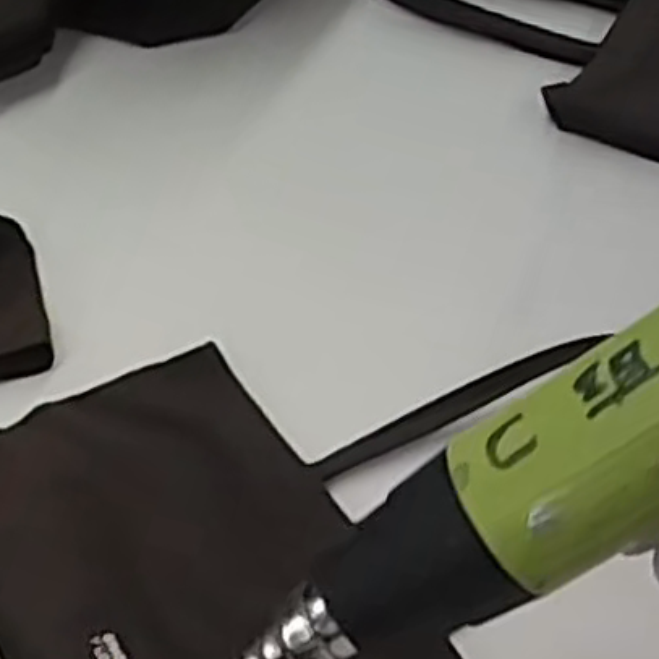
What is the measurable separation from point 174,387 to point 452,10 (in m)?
0.588

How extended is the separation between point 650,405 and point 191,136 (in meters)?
0.799

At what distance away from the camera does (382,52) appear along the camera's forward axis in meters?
1.111

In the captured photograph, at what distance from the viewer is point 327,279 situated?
1.175m

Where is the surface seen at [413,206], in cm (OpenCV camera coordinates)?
(8.9, -13.0, 113.5)

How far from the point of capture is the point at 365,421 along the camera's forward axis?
1.239m

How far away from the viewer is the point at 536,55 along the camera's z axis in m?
1.115

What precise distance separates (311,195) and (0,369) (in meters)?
0.466

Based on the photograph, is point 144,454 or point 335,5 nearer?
point 144,454

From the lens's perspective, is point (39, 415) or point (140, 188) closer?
point (39, 415)

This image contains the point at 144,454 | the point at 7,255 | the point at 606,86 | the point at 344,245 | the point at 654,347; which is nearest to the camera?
the point at 654,347

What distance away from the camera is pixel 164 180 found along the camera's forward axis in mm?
1115

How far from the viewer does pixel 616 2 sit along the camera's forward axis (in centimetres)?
115.3

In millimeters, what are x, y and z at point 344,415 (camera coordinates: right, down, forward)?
(17, 98, 1238)

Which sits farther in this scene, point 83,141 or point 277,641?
point 83,141

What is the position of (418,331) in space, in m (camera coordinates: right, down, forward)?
(0.099, 0.002, 1.193)

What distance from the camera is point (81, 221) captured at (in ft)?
3.657

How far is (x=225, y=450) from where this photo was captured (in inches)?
28.05

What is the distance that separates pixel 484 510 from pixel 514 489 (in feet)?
0.045

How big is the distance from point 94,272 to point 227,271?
0.452ft

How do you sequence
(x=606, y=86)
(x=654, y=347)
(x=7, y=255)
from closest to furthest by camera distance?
(x=654, y=347)
(x=7, y=255)
(x=606, y=86)

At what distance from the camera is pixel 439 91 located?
1086mm

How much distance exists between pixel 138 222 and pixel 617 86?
500 mm
